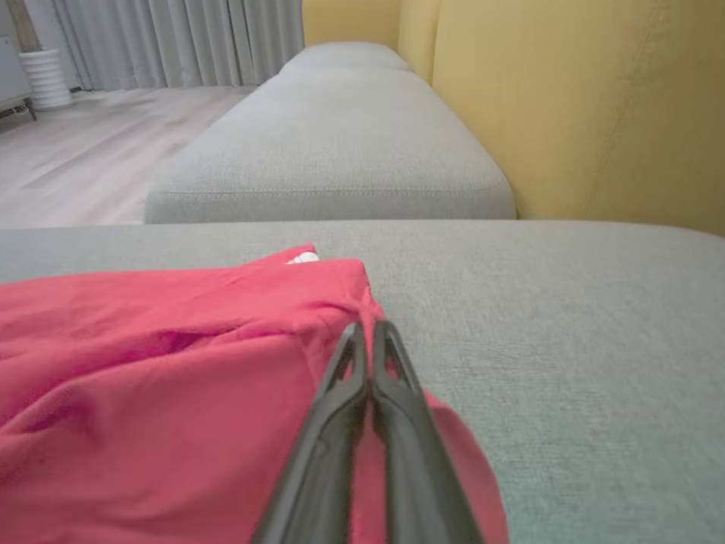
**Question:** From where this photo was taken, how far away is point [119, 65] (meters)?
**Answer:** Approximately 3.189m

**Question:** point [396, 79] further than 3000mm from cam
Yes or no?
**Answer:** No

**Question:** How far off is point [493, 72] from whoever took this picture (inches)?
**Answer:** Approximately 30.4in

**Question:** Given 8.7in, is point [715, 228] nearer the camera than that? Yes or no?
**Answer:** No

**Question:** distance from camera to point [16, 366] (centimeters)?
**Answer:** Approximately 13.4cm

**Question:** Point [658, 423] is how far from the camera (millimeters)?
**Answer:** Approximately 168mm

